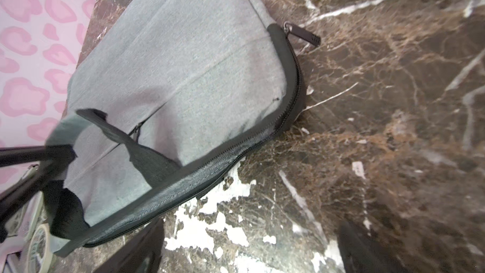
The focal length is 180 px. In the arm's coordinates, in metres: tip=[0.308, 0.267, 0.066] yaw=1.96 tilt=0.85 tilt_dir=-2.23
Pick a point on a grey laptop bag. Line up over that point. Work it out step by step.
Grey laptop bag: at (187, 88)
Going straight down, the gripper lands at: (286, 210)
Error right in the picture ≈ -0.076 m
Error up in the picture ≈ 0.097 m
Picture right, in the arm's axes = (cos(yaw), sin(yaw)) = (cos(1.96), sin(1.96)) = (-0.379, 0.925)
Picture up, in the arm's axes = (-sin(yaw), cos(yaw)) = (-0.925, -0.379)
Move = error right × picture right + error up × picture up = -0.076 × (-0.379, 0.925) + 0.097 × (-0.925, -0.379) = (-0.061, -0.107) m
New position = tip + move = (0.308, 0.267) + (-0.061, -0.107) = (0.247, 0.160) m
Distance to move = √((-0.061)² + (-0.107)²) = 0.123 m
Lined up before moving (within 0.02 m)? 0.123 ≥ 0.02, so no
